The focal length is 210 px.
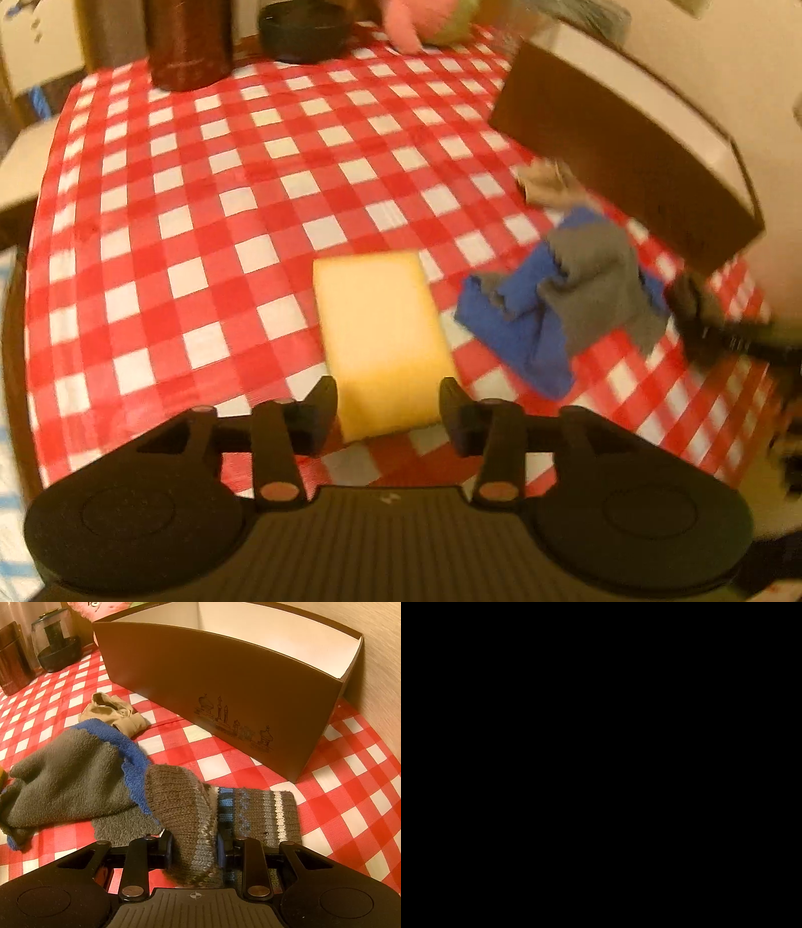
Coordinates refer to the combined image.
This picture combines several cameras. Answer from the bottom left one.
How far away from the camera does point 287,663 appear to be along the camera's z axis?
0.402 feet

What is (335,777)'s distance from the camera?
19.7 cm

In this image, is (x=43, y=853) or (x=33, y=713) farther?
(x=33, y=713)

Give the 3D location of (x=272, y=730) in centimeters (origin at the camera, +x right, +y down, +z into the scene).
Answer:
(6.0, -2.9, 17.3)

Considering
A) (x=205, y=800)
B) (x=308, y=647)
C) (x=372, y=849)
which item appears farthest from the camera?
(x=308, y=647)

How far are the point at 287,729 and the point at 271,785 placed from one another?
2.34 inches

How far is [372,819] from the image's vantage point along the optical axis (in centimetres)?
16.3

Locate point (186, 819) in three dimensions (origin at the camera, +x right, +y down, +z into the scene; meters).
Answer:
(-0.007, 0.029, 0.112)

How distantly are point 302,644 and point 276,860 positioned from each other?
356 mm

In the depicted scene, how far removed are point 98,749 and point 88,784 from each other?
0.03 meters

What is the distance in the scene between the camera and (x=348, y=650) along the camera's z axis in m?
0.24

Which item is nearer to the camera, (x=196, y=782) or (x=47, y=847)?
(x=196, y=782)

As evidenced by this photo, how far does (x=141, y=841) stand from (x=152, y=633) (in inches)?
7.72

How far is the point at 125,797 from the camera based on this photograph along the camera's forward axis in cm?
18.0

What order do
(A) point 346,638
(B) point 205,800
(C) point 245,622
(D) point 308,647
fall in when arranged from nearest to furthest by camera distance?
(B) point 205,800 < (A) point 346,638 < (D) point 308,647 < (C) point 245,622

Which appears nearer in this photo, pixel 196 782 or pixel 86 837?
pixel 196 782

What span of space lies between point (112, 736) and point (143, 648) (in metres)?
0.11

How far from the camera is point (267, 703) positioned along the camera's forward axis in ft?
0.52

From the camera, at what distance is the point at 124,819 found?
177mm

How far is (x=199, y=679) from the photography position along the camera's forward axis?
19.3cm

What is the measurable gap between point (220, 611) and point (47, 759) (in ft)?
1.32

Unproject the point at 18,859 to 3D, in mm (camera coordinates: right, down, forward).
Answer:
(-193, 96, 149)

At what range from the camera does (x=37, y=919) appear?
1.26 inches
